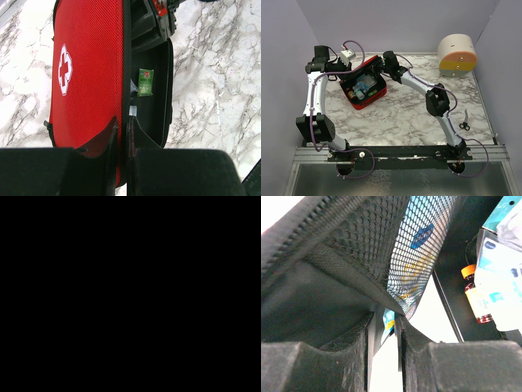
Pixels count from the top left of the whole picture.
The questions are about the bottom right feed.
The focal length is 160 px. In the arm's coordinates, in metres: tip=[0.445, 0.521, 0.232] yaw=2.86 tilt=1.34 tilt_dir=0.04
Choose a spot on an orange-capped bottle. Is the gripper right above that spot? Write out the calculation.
Orange-capped bottle: pixel (475, 298)
Going straight down, the gripper lands at: (384, 314)
Gap right in the picture ~ -0.017 m (measured in the arm's xy plane; from this camera angle, the point appears right of the landing spot)
Gap up in the picture ~ -0.109 m (measured in the arm's xy plane; from this camera angle, the point appears above the landing spot)
Picture right, in the arm's axes = (cos(yaw), sin(yaw)) = (cos(2.86), sin(2.86)) = (-0.961, 0.278)
Picture up, in the arm's axes = (-sin(yaw), cos(yaw)) = (-0.278, -0.961)
Move = gap right * picture right + gap up * picture up = -0.017 * (-0.961, 0.278) + (-0.109) * (-0.278, -0.961) = (0.047, 0.100) m
Goal = tip + move = (0.445, 0.521) + (0.047, 0.100) = (0.492, 0.621) m
Length of the move = sqrt(0.047**2 + 0.100**2) = 0.110 m
Lined up (within 0.02 m)? 0.110 >= 0.02, so no
